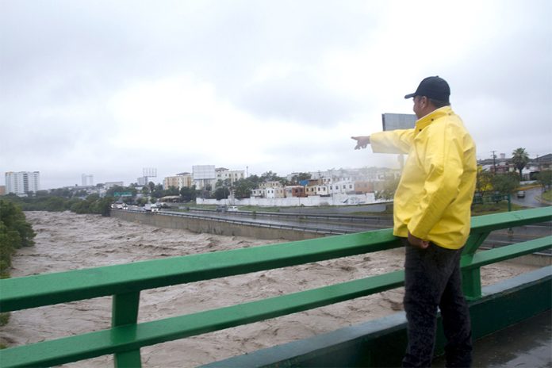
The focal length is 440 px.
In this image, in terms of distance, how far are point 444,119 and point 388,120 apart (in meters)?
1.59

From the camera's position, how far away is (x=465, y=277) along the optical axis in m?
2.99

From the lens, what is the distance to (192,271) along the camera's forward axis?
1.68 m

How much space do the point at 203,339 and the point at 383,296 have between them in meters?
5.18

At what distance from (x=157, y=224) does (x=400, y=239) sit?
61402 millimetres

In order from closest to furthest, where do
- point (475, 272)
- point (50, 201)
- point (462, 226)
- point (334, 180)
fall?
point (462, 226) → point (475, 272) → point (334, 180) → point (50, 201)

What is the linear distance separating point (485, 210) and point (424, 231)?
22725mm

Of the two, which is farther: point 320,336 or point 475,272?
point 475,272

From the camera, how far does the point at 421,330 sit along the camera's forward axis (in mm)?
2033

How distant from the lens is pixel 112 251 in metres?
35.7

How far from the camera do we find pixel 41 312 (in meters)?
17.0

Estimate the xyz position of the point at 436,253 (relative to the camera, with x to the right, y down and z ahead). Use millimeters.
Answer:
(730, 315, 1990)

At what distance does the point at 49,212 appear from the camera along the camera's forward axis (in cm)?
6938

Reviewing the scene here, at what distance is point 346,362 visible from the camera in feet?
7.31

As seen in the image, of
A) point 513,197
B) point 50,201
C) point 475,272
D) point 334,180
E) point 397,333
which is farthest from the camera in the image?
point 50,201

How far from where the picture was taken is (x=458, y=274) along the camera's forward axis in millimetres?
2283

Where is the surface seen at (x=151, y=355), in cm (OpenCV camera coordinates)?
(-220, 305, 777)

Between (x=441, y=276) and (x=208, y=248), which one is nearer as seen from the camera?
(x=441, y=276)

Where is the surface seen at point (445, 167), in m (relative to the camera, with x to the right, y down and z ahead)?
(0.68, -0.07, 1.77)

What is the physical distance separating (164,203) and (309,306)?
36.5 m

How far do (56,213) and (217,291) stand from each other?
65695 millimetres

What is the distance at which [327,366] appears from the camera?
7.04 ft

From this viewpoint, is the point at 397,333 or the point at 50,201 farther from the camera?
the point at 50,201
